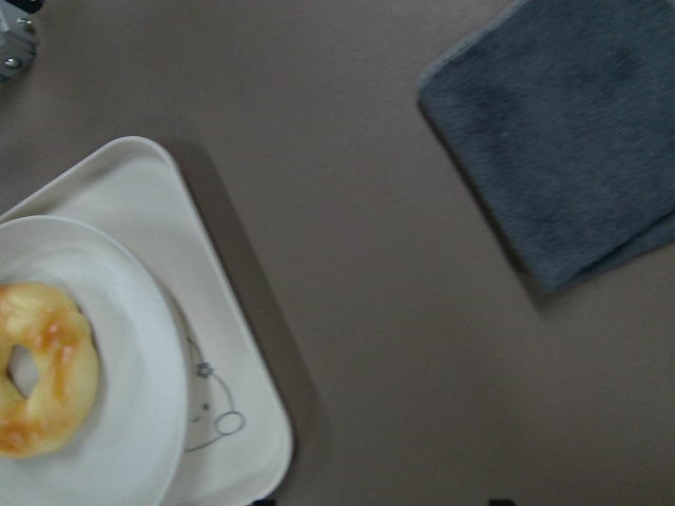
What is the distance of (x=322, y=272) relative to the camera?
262mm

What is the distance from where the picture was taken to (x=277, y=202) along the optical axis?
0.271 metres

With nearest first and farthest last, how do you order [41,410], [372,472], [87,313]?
[372,472] < [41,410] < [87,313]

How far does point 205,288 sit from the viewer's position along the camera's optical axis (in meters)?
0.280

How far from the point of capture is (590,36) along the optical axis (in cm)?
22.3

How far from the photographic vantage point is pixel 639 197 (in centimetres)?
21.6

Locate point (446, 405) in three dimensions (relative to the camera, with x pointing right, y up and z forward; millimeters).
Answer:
(54, -77, 242)

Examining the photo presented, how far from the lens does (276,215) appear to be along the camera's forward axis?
270 millimetres

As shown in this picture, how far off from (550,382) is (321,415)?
11.6 centimetres

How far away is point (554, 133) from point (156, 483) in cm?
27.7

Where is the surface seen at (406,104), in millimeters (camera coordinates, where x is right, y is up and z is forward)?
(35, 76, 253)

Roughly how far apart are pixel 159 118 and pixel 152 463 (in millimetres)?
201

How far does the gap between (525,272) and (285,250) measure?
0.408 ft

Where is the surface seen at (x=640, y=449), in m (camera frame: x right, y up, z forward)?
(0.136, -0.090, 0.219)

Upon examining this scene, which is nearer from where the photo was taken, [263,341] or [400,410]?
[400,410]

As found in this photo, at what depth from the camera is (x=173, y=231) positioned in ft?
0.940

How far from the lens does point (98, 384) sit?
0.294 m

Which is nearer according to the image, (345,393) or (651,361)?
(651,361)

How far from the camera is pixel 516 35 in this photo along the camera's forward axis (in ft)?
0.761

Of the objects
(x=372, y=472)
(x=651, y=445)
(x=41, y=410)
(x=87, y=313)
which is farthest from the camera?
(x=87, y=313)

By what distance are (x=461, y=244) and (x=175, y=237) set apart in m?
0.163

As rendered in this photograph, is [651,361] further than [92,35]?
No

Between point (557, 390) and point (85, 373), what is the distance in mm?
254
